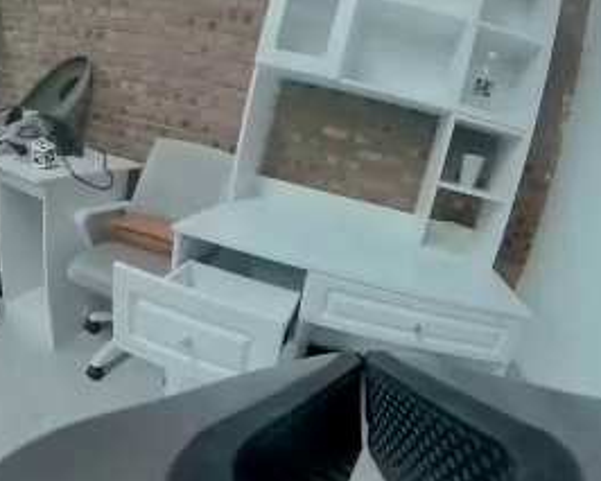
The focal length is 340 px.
Q: Is a chair visible?
A: Yep.
Q: Give the pixel coordinates of a white desk.
A: (364, 260)
